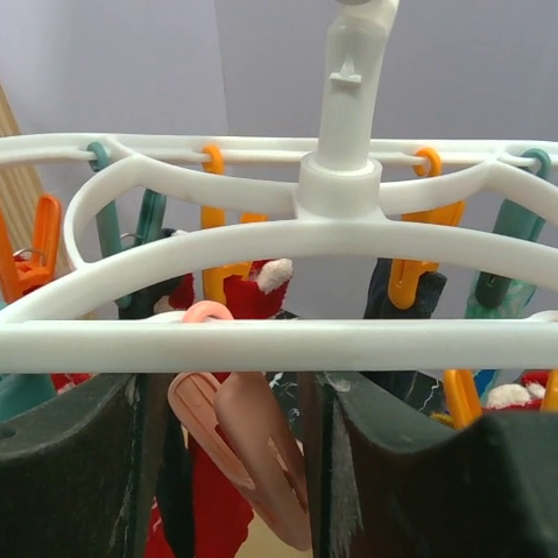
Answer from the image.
Question: How far would my fingertips travel in a straight line to get to the pink clip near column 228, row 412 in centimeters?
Answer: 2.5

